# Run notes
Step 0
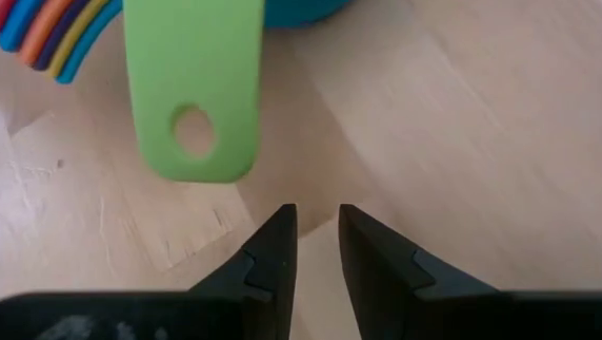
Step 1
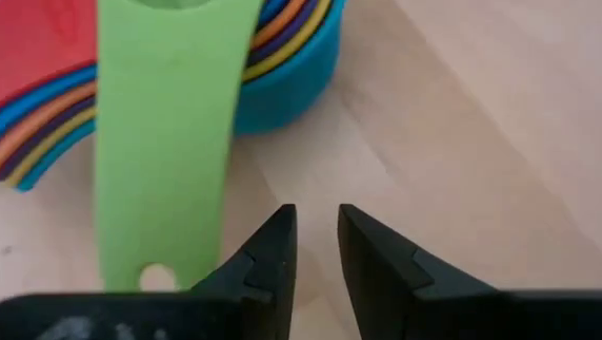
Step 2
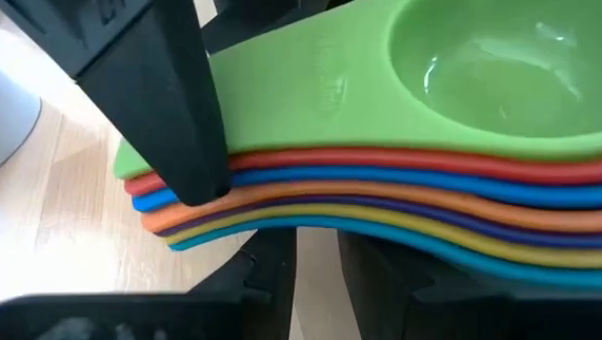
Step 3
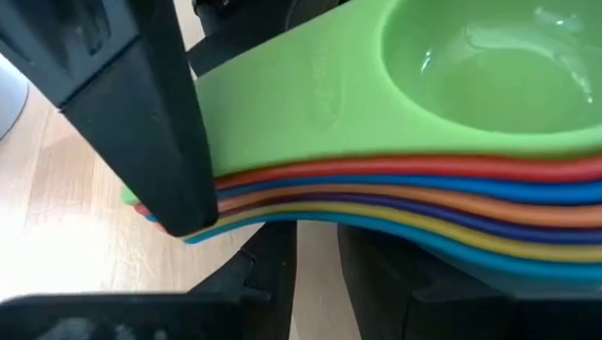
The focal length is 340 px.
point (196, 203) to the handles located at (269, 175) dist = 15 mm
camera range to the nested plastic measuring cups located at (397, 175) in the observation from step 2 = 60 mm
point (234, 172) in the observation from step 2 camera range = 69 mm
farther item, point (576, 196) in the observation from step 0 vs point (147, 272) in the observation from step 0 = point (147, 272) in the observation from step 0
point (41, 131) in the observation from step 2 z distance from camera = 247 mm
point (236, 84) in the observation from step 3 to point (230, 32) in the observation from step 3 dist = 21 mm
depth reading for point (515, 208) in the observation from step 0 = 111 mm
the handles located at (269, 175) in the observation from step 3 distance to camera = 68 mm
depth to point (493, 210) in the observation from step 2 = 63 mm
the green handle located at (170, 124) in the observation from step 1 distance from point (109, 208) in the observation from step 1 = 26 mm
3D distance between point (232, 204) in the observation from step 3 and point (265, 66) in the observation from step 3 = 31 mm
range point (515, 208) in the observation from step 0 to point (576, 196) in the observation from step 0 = 17 mm
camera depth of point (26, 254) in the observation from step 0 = 151 mm
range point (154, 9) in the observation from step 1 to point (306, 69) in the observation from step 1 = 47 mm
